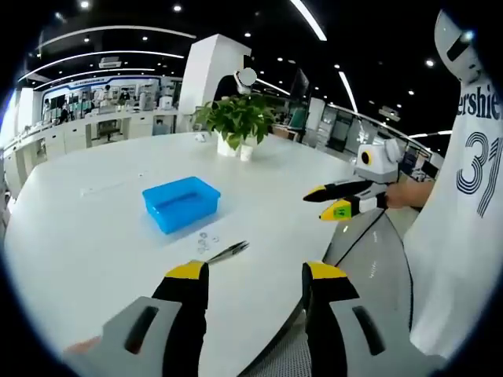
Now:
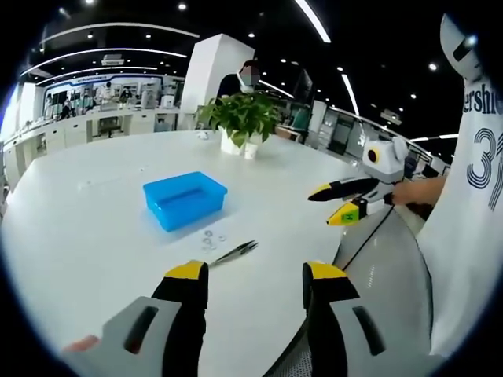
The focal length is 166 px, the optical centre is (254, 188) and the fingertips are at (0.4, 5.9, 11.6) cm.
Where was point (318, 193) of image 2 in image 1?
[313, 193]
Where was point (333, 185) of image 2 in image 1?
[328, 187]
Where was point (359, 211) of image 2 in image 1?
[352, 208]
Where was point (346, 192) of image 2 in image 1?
[340, 194]
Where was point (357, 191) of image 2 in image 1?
[351, 192]
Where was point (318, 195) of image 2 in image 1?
[313, 196]
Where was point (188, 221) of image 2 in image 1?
[185, 223]
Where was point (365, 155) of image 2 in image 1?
[359, 156]
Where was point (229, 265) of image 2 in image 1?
[221, 264]
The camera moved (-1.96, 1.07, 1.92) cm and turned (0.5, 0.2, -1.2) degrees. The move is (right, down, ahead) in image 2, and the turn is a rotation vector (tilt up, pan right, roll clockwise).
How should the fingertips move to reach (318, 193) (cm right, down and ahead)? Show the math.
Match in image 1: (313, 193)
Lens distortion: too large to triangulate
Depth by eye ≈ 27.7 cm
Right of the camera ≈ 11.4 cm
Down from the camera ≈ 0.8 cm
Offset = (right, down, depth) − fingertips = (11.4, 0.8, 27.7) − (0.4, 5.9, 11.6) = (11.0, -5.1, 16.1) cm
Between the fingers? no
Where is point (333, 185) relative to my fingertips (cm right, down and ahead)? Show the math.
Match in image 1: (328, 187)
Lens distortion: too large to triangulate
Depth by eye ≈ 27.1 cm
Right of the camera ≈ 14.1 cm
Down from the camera ≈ -0.6 cm
Offset = (right, down, depth) − fingertips = (14.1, -0.6, 27.1) − (0.4, 5.9, 11.6) = (13.7, -6.5, 15.5) cm
Between the fingers? no
